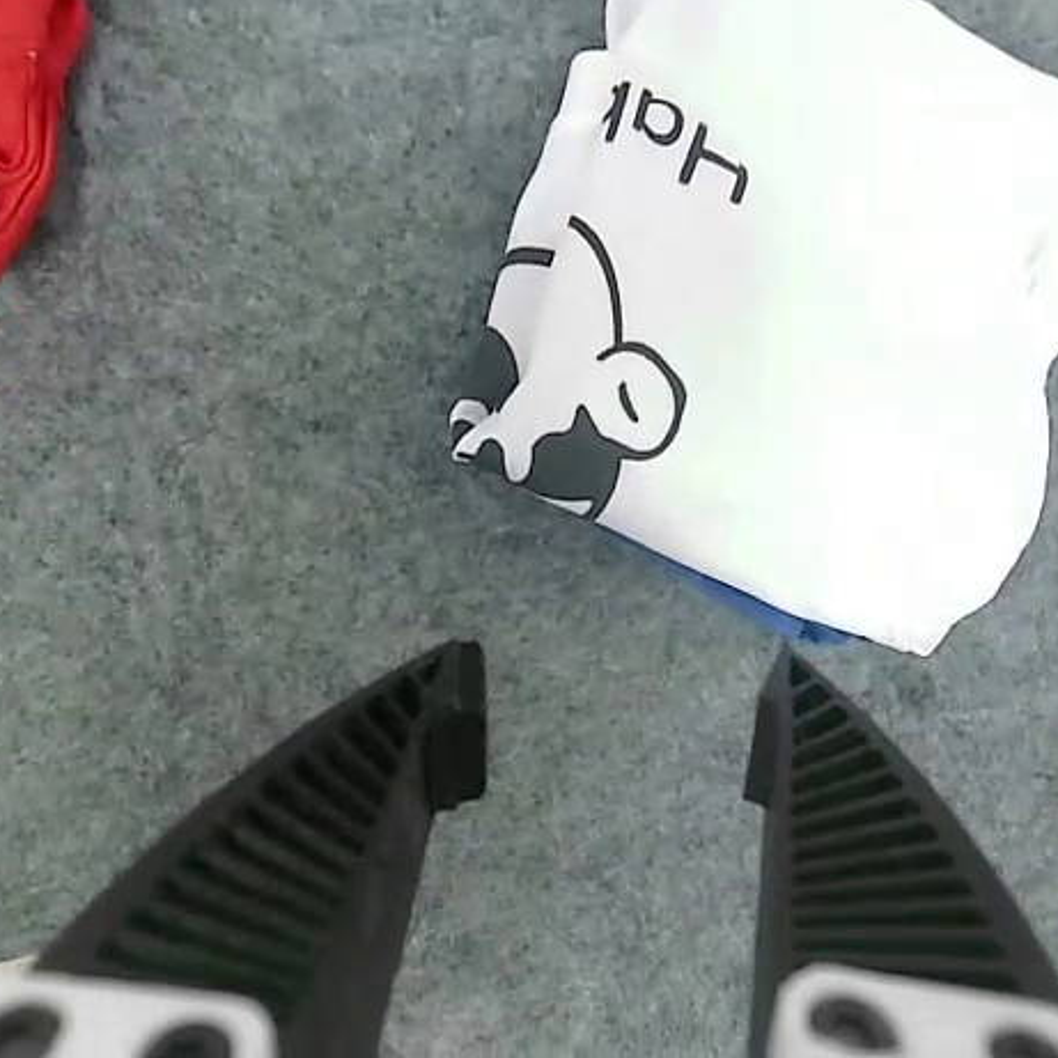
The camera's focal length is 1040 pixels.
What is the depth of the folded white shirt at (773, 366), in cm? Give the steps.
True size ≈ 15.6 cm
Edge pixels: (689, 573), (923, 0)
Apparent size = sqrt((923 - 689)^2 + (573 - 0)^2) = 619 px
Distance from the camera = focal length * true size / apparent size = 1040 * 15.6 / 619 = 26.2 cm
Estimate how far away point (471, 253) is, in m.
0.281
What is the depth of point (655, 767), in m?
0.293
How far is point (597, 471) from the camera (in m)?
0.239
